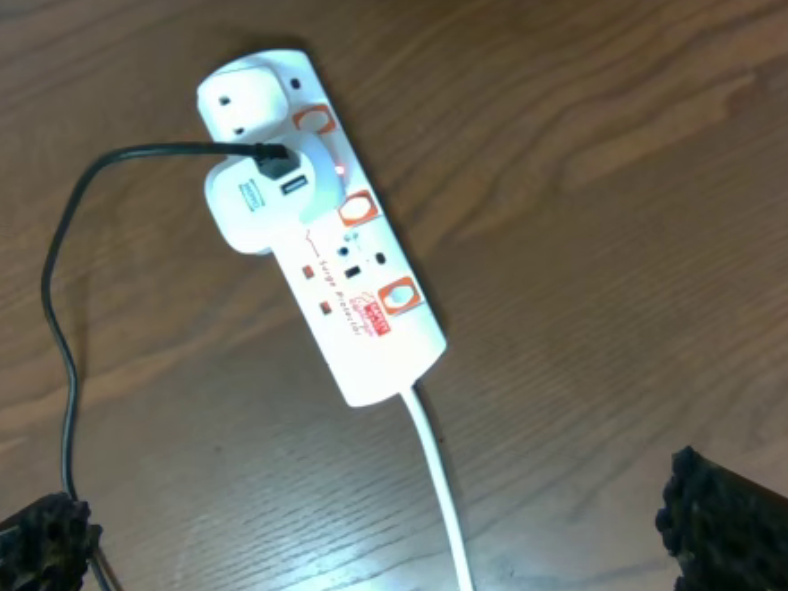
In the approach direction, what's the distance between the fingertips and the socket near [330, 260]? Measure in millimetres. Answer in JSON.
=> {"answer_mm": 233}
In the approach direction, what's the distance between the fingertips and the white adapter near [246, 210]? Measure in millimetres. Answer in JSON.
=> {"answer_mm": 214}
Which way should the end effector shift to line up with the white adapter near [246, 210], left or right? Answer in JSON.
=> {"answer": "left"}
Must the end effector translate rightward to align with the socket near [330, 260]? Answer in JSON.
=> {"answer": false}
